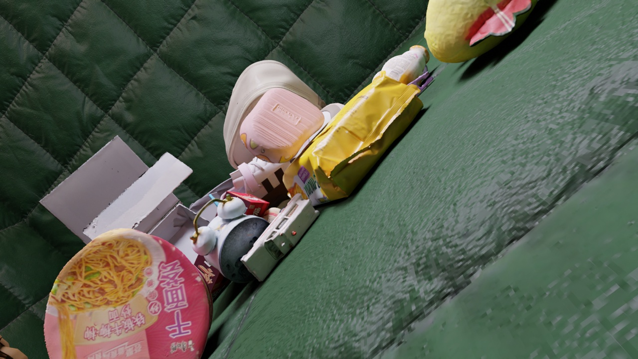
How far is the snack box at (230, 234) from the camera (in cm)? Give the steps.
Edge pixels: (193, 224), (254, 276)
Actual size across the view ≈ 11.8 cm
Size in the image = √((254 - 193)² + (276 - 224)²) = 80 px
Focal length ≈ 460 px
Depth = focal length · actual size / size in the image = 460 · 11.8 / 80 = 67.8 cm
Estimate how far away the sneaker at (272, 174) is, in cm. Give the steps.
Edge pixels: (330, 103), (271, 205)
Actual size across the view ≈ 20.7 cm
Size in the image = √((330 - 271)² + (205 - 103)²) = 118 px
Depth = focal length · actual size / size in the image = 460 · 20.7 / 118 = 80.7 cm
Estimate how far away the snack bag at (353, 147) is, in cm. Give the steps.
Edge pixels: (412, 85), (305, 199)
Actual size across the view ≈ 20.6 cm
Size in the image = √((412 - 305)² + (199 - 85)²) = 156 px
Depth = focal length · actual size / size in the image = 460 · 20.6 / 156 = 60.7 cm
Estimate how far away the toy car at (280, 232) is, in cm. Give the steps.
Edge pixels: (310, 201), (250, 272)
Actual size across the view ≈ 11.1 cm
Size in the image = √((310 - 250)² + (272 - 201)²) = 93 px
Depth = focal length · actual size / size in the image = 460 · 11.1 / 93 = 54.9 cm
